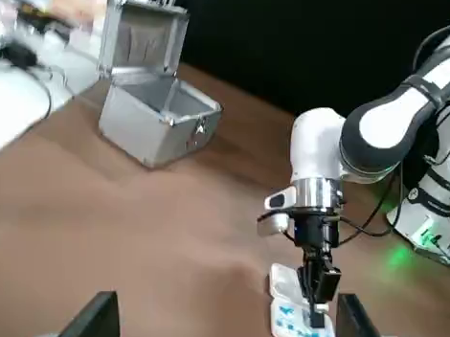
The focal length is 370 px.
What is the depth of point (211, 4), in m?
1.482
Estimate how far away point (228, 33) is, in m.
1.525
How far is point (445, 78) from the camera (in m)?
0.541
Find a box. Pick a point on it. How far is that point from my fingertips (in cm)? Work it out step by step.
Where the fingertips would meet: at (230, 298), depth ≈ 15.6 cm
Box: at (157, 117), depth ≈ 72.8 cm
Ahead = object depth - fingertip depth = 72.8 - 15.6 = 57.2 cm
Right of the fingertips ≈ -17.2 cm
Down from the fingertips ≈ -16.9 cm
Total distance = √(ahead² + right² + down²) = √(57.2² + (-17.2)² + (-16.9)²) = 62.1 cm
